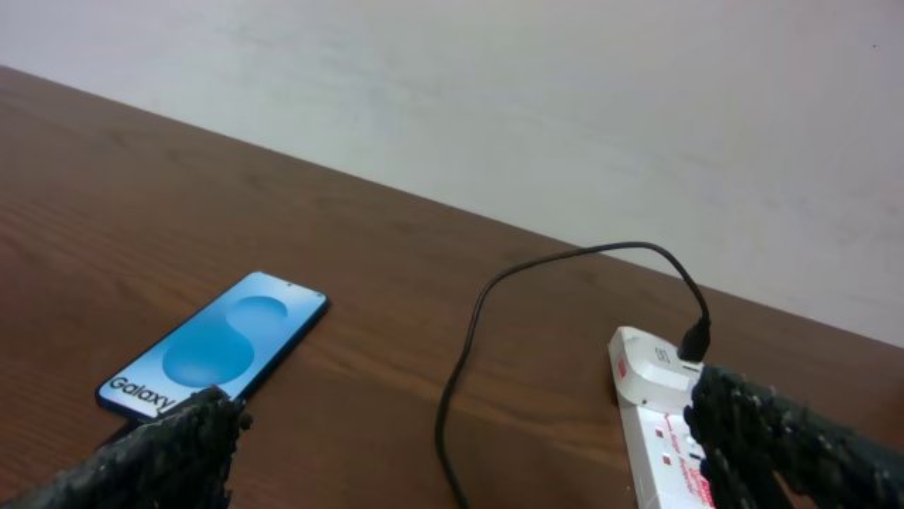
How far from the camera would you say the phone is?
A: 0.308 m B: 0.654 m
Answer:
A
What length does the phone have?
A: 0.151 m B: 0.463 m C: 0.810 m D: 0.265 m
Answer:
A
